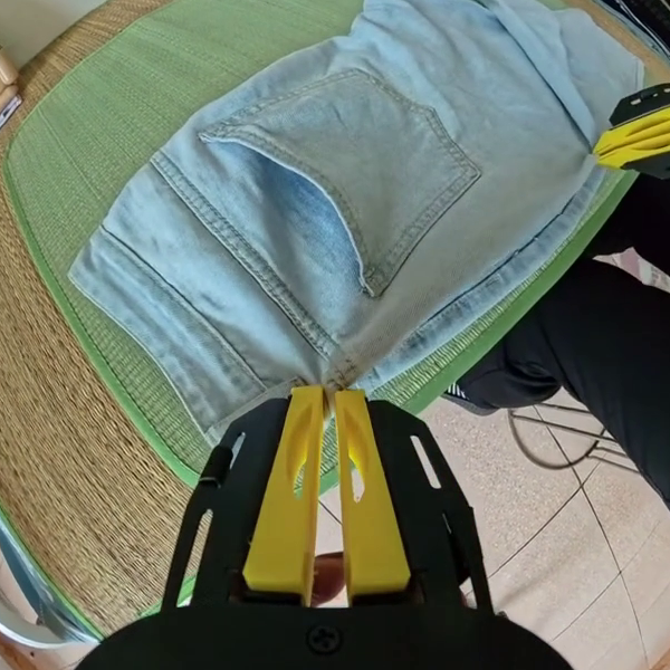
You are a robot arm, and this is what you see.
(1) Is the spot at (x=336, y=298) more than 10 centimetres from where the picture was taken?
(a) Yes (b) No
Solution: a
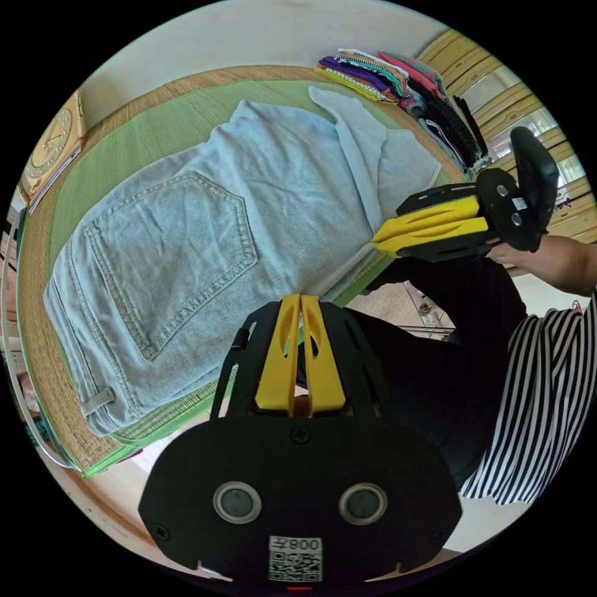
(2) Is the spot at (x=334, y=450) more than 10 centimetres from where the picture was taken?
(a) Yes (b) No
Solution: b
